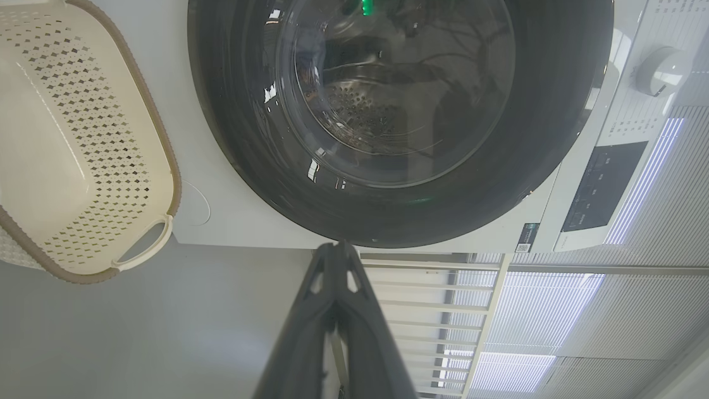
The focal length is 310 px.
- the surface at (131, 2) depth from viewpoint: 35.8 cm.
- distance from camera to the surface at (355, 143): 46.0 cm.
- Euclidean the surface at (170, 72)–the surface at (131, 2): 8.8 cm.
- depth margin the surface at (394, 276) over the surface at (646, 152): 142.3 cm.
- the surface at (283, 131) depth estimate: 41.9 cm.
- the surface at (170, 72) camera range: 40.5 cm.
